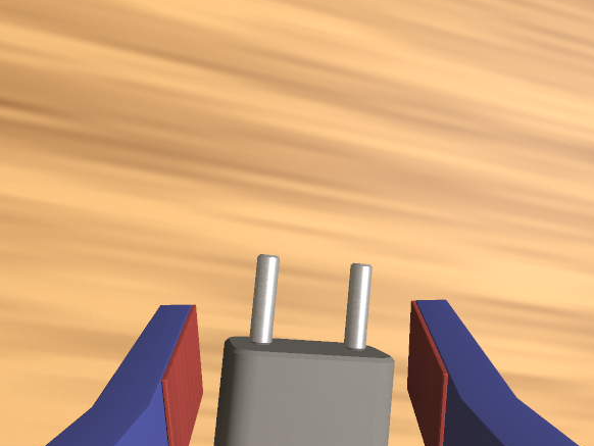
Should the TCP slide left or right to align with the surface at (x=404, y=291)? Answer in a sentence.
Relative to my fingers, the surface at (x=404, y=291) is on my right.
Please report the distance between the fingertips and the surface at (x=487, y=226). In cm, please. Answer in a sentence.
The surface at (x=487, y=226) is located 5.4cm from the end effector's fingertips.
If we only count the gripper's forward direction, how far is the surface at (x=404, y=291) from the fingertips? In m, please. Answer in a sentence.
The along-axis distance from the fingertips to the surface at (x=404, y=291) works out to 0.020m.
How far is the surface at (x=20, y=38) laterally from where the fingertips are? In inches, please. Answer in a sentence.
In the left-right direction, the surface at (x=20, y=38) is displaced from the claw by 2.2in left.
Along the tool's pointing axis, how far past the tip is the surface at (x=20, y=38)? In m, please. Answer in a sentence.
The approach depth from the fingertips to the surface at (x=20, y=38) is about 0.023m.
